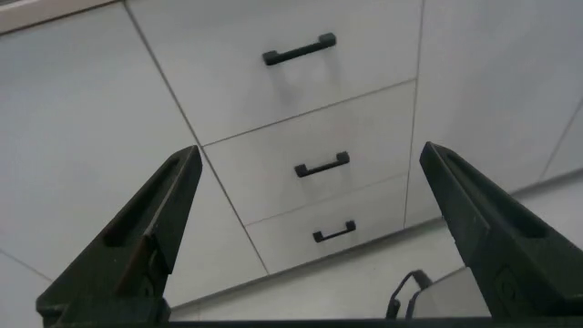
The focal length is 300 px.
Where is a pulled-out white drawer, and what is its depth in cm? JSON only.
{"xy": [365, 212], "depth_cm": 68.8}
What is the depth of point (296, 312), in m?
0.75
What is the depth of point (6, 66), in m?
0.32
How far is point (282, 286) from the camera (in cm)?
80.5
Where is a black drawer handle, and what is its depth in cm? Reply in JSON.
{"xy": [351, 226], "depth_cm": 68.3}
